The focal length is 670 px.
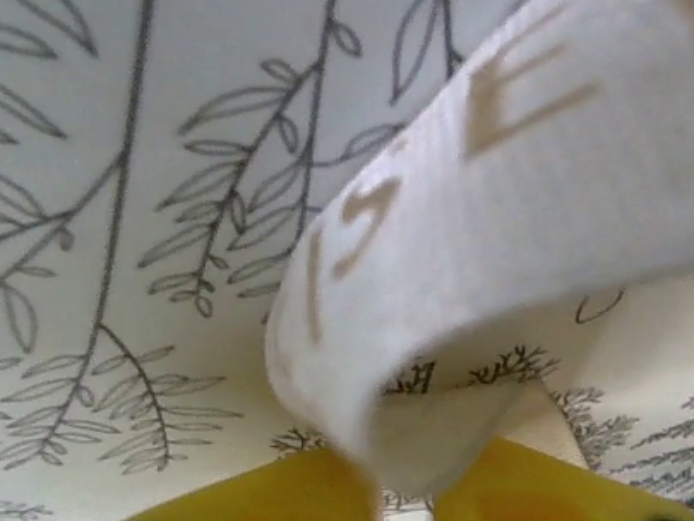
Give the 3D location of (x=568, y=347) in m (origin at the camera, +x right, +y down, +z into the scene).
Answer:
(0.025, 0.010, 0.076)

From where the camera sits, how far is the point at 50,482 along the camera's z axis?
0.272 ft

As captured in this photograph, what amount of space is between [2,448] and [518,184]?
0.061 m

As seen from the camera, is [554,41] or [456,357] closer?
[554,41]

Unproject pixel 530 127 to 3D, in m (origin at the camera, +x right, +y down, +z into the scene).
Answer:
(0.012, -0.009, 0.042)

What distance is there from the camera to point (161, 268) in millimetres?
53

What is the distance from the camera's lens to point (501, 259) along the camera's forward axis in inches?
1.75

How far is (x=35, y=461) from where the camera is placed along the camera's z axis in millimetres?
77

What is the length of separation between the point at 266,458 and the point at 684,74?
2.68 inches

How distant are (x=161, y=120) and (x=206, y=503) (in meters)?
0.048

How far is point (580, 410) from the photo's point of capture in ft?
0.303

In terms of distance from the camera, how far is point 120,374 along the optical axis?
6.5cm

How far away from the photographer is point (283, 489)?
7.5 cm

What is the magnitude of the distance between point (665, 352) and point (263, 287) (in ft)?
0.175

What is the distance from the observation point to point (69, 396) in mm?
67

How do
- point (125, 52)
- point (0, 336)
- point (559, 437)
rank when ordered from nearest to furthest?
point (125, 52) → point (0, 336) → point (559, 437)

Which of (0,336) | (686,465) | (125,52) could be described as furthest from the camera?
(686,465)

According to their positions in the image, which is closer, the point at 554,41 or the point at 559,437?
the point at 554,41

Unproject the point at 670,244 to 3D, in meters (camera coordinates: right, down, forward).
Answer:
(0.021, -0.001, 0.043)

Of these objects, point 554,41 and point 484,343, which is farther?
point 484,343

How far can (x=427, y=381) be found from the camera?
0.252 ft
